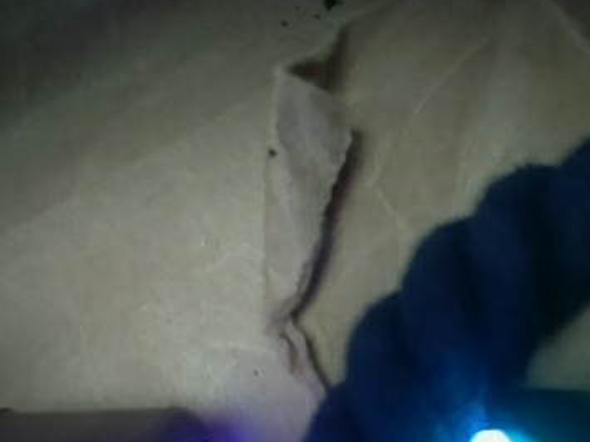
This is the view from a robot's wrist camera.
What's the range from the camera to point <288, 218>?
Approximately 0.069 m
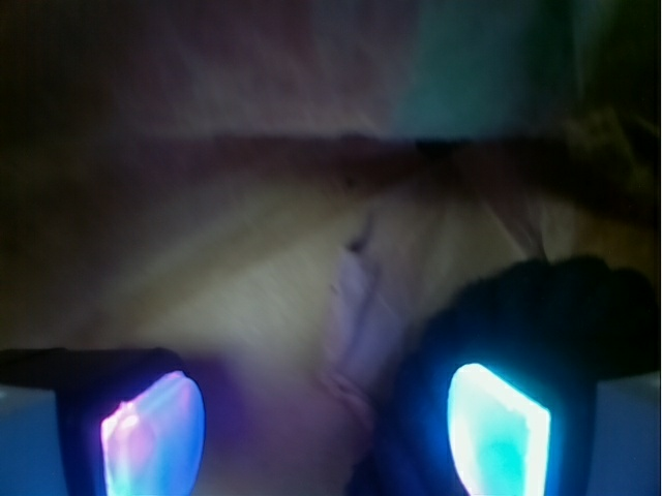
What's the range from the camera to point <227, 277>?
Approximately 0.086 m
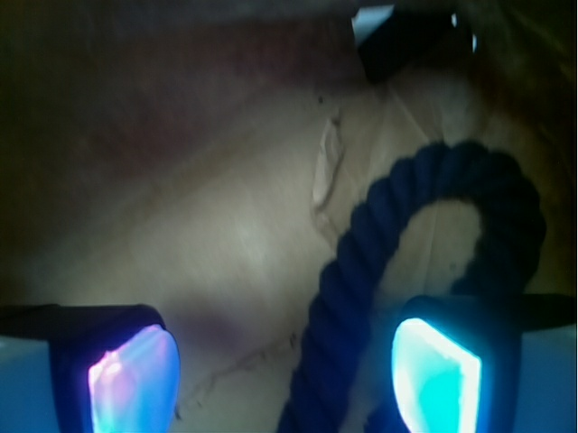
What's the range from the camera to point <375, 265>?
Approximately 0.095 m
